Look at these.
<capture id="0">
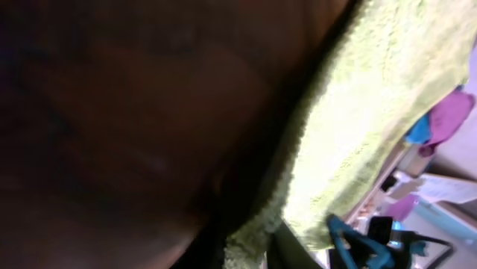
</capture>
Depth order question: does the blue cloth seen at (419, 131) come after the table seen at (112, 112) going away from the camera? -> yes
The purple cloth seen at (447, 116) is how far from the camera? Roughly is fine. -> Depth: 614 mm.
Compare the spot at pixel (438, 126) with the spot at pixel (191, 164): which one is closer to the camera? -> The spot at pixel (191, 164) is nearer.
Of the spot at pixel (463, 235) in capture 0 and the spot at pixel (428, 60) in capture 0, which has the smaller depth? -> The spot at pixel (428, 60) in capture 0 is closer.
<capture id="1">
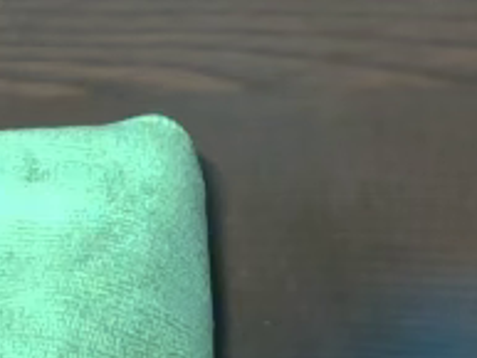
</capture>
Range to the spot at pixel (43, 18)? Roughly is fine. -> 349 mm or so.
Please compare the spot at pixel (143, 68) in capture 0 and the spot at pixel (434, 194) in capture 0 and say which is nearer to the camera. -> The spot at pixel (143, 68) in capture 0 is in front.
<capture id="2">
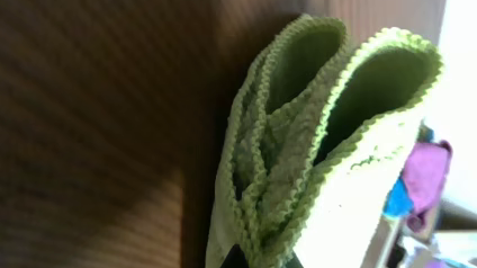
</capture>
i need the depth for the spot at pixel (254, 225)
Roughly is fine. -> 84 mm or so.
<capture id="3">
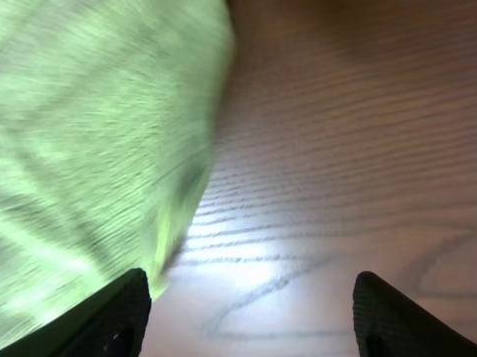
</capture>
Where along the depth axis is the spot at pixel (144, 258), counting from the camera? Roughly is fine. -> Estimated at 213 mm.
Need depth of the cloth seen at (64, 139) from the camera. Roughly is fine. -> About 193 mm.
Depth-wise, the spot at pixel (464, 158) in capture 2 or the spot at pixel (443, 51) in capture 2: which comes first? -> I'd say the spot at pixel (443, 51) in capture 2.
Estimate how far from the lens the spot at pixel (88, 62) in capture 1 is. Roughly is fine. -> Its depth is about 325 mm.
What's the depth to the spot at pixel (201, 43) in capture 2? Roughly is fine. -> Its depth is about 106 mm.
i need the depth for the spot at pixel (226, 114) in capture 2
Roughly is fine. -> About 129 mm from the camera.
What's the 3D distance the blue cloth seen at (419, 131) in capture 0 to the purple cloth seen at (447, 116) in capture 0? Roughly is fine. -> Close to 70 mm.
